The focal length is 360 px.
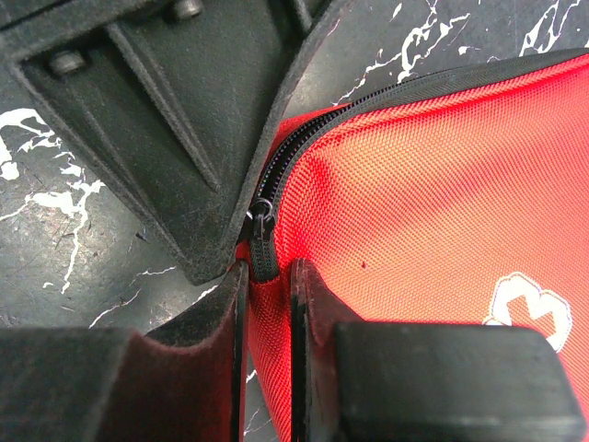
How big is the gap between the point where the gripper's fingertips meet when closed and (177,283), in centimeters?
8.5

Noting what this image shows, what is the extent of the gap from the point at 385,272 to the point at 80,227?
15.2 cm

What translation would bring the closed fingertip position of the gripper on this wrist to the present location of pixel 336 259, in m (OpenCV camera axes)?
(0.025, -0.002, 0.001)

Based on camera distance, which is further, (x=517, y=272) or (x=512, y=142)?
(x=517, y=272)

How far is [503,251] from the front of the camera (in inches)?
6.90

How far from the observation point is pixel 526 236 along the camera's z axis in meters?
0.177

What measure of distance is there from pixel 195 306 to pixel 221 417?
1.26 inches

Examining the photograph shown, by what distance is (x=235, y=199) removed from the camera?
4.25 inches

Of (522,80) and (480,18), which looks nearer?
(522,80)

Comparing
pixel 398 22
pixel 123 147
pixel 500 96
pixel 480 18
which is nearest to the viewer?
pixel 123 147

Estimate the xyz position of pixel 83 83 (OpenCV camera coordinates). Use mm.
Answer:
(-50, -34, 85)

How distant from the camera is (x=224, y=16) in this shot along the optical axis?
0.085 m

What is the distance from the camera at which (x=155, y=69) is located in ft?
0.281

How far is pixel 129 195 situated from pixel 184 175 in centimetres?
1.6

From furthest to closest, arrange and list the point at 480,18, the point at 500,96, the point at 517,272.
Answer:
1. the point at 480,18
2. the point at 517,272
3. the point at 500,96

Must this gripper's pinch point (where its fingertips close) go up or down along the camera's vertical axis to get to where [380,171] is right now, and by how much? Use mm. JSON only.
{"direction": "up", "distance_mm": 37}

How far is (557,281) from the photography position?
0.187m

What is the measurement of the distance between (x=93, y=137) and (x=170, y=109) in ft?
0.068

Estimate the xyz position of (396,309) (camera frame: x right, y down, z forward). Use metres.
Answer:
(0.046, 0.039, 0.165)

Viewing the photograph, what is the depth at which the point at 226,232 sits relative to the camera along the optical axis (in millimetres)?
112

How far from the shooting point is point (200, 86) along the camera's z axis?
92 mm

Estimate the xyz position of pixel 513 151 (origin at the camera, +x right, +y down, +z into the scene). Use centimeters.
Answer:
(9.7, -3.2, 15.8)

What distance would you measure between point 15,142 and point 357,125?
0.157m

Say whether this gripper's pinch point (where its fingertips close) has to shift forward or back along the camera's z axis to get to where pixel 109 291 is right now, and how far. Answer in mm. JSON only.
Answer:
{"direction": "forward", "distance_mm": 45}

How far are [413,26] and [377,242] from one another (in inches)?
6.39

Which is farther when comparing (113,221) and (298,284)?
(113,221)

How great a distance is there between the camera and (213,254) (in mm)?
115
